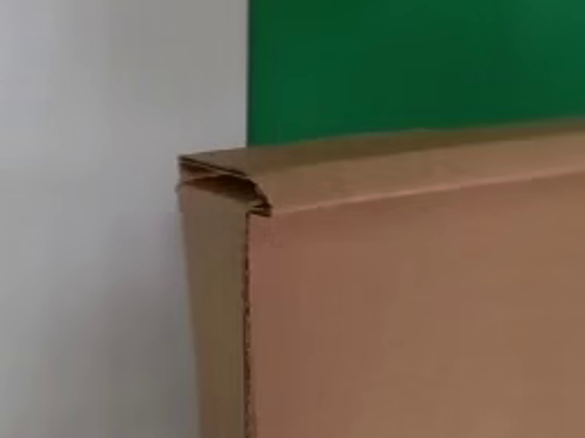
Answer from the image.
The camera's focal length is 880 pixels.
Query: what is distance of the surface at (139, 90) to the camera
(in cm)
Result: roughly 28.8 centimetres
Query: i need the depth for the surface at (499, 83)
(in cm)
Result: roughly 32.6 centimetres
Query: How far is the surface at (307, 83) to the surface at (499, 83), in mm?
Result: roughly 70 millimetres
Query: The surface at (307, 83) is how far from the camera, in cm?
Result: roughly 30.6 centimetres
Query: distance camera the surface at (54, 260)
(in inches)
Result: roughly 10.5 inches
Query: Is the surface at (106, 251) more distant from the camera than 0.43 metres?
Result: no
